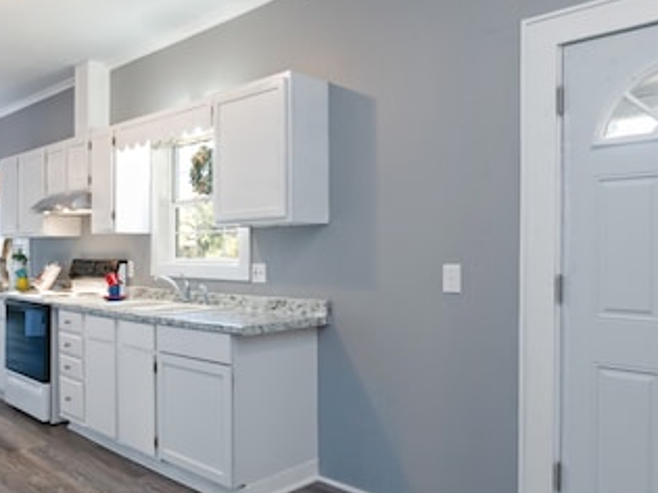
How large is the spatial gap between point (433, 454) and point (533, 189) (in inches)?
50.2

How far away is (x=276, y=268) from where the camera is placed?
11.6 feet

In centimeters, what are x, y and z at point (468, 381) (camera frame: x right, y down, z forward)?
(60, 60, 278)

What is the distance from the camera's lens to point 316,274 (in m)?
3.35

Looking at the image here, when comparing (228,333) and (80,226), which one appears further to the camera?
(80,226)

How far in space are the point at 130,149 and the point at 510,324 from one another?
291 cm

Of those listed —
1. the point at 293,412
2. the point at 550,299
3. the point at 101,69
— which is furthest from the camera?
the point at 101,69

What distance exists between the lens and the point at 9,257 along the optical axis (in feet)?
20.4

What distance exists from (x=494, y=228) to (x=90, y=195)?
3.10 m

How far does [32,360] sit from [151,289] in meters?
1.04

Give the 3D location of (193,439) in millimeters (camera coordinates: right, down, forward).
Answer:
(-708, 997, 2994)

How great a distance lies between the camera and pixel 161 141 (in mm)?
3848

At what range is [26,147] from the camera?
5.88 meters

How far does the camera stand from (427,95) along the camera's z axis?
2967mm

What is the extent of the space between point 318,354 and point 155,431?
100 centimetres

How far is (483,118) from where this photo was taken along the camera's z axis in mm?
2782

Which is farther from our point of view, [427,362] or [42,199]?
[42,199]

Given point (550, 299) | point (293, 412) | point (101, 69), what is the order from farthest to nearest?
point (101, 69) > point (293, 412) > point (550, 299)

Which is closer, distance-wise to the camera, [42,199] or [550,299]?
[550,299]

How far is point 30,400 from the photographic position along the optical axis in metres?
4.18

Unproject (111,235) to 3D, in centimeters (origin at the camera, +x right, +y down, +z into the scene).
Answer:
(-179, -9, 472)

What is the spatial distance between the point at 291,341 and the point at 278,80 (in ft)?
4.48

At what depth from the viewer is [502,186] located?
272 centimetres
